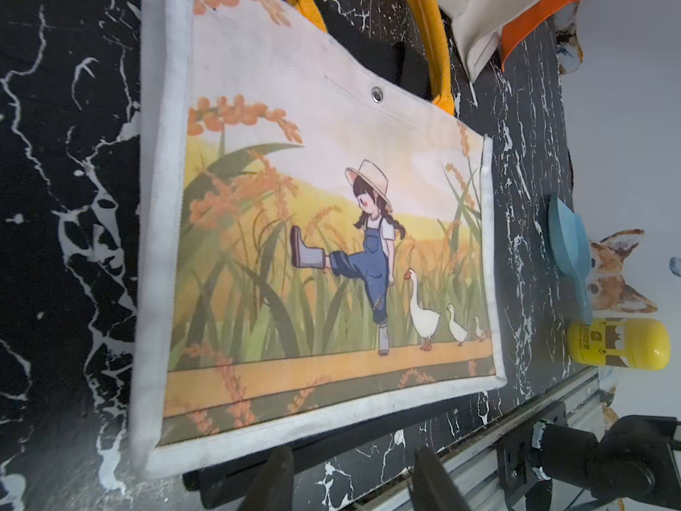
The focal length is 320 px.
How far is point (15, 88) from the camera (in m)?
0.146
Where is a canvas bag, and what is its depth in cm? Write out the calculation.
Location: (261, 367)
Edge pixels: (318, 28), (318, 433)
Span in pixels = 433 - 28 = 405 px
True span ≈ 24.5 cm
Distance from the camera = focal length · true span / span in pixels = 320 · 24.5 / 405 = 19.4 cm
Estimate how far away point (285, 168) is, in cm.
20.3
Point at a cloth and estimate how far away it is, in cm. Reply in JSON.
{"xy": [364, 265], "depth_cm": 24.2}
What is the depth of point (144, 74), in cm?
16.6
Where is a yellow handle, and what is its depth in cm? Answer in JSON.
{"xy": [440, 49], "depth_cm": 30.0}
